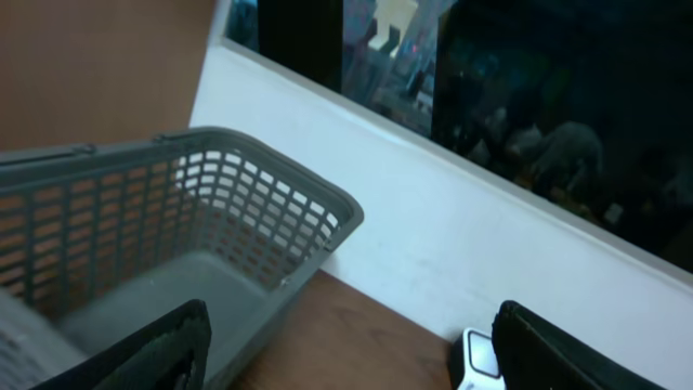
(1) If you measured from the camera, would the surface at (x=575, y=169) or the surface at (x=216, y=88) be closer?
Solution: The surface at (x=575, y=169)
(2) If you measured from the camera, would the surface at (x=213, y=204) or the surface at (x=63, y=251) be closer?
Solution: The surface at (x=63, y=251)
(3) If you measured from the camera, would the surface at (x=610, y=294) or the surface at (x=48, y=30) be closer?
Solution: The surface at (x=48, y=30)
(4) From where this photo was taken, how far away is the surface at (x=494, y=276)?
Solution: 0.730 meters
